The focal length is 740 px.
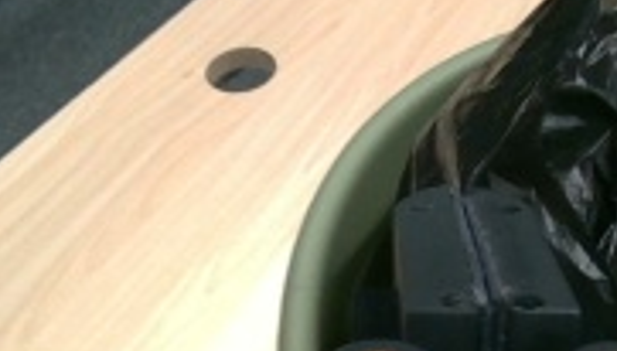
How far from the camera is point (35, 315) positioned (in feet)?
1.335

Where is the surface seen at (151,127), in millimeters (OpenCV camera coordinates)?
(-101, -31, 497)

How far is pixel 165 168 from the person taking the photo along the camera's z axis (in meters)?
0.470

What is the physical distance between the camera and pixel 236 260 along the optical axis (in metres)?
0.417

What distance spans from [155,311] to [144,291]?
1.5 centimetres

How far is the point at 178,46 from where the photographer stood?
55.2 cm

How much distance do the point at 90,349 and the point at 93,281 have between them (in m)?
0.043

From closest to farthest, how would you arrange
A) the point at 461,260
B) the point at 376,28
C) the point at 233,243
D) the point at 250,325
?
the point at 461,260
the point at 250,325
the point at 233,243
the point at 376,28

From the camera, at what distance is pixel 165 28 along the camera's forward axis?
56.8 centimetres

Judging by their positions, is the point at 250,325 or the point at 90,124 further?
the point at 90,124

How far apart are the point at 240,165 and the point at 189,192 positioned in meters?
0.035

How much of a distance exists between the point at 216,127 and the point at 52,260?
0.130 meters

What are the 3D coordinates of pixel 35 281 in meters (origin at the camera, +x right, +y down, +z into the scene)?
(-0.149, 0.059, 0.423)

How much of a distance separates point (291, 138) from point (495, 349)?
401 millimetres

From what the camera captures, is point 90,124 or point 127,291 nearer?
point 127,291

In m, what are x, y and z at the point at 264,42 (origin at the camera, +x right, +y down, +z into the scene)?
(-0.030, -0.096, 0.544)

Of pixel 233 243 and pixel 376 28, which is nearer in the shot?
pixel 233 243

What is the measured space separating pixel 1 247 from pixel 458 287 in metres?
0.407

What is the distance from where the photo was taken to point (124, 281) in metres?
0.416

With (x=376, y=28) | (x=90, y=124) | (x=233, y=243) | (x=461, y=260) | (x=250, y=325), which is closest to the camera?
(x=461, y=260)

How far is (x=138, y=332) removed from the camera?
0.393 meters

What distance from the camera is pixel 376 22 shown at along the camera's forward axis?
1.797 ft

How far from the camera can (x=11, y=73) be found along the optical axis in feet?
5.226
